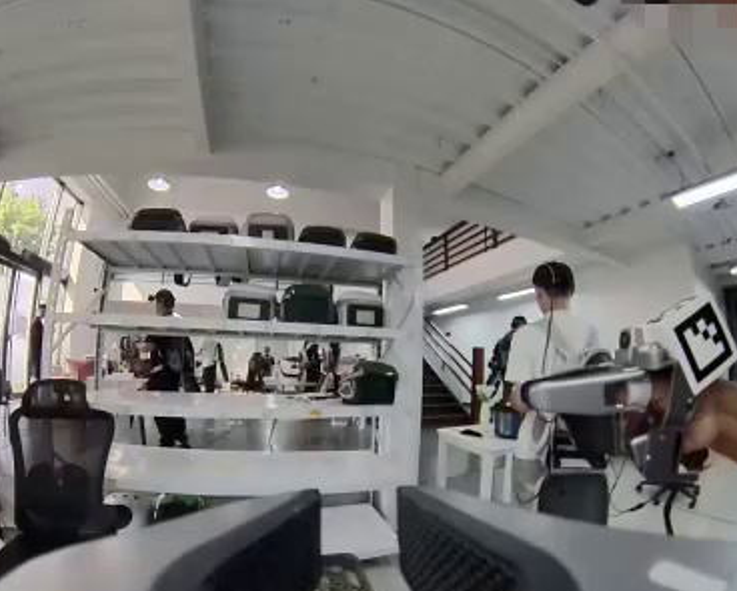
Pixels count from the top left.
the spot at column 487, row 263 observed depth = 470.7 cm
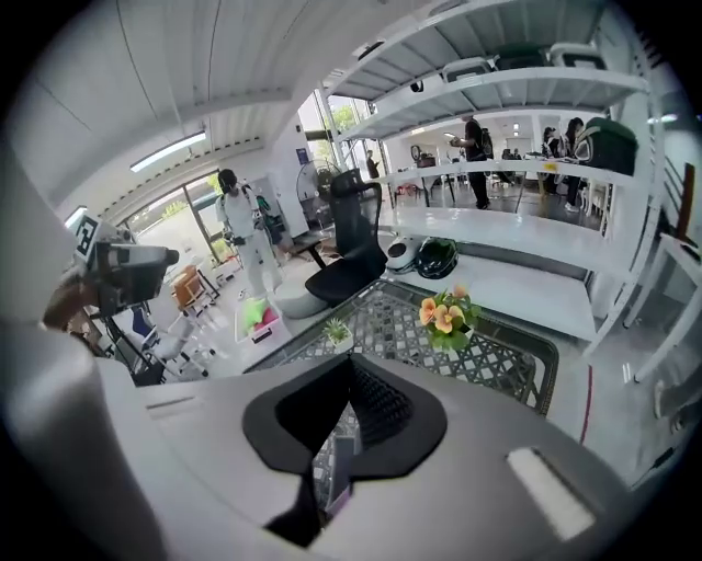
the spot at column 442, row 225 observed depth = 106.5 cm
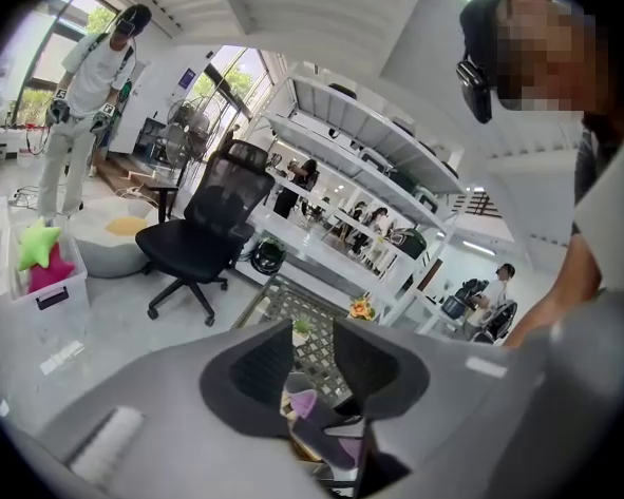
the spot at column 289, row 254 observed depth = 193.2 cm
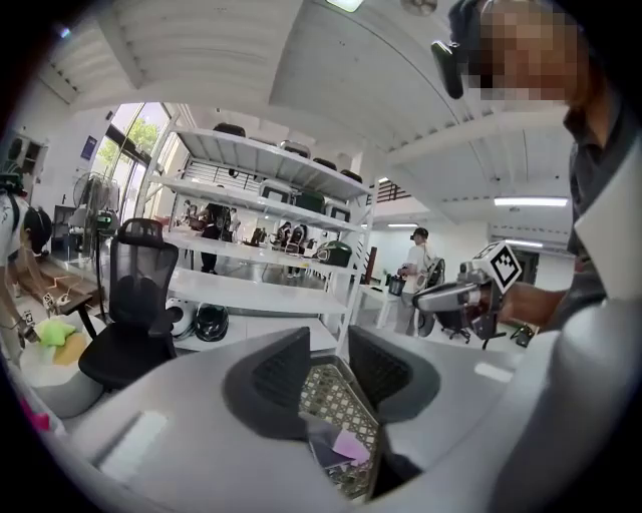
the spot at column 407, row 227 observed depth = 469.8 cm
